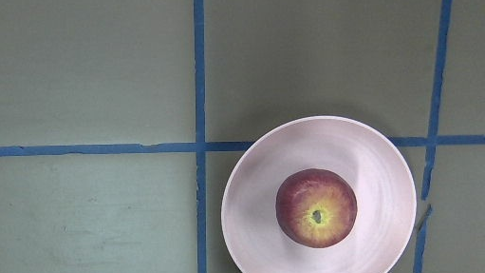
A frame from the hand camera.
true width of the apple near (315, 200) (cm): 7.4
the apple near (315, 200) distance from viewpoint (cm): 40.6
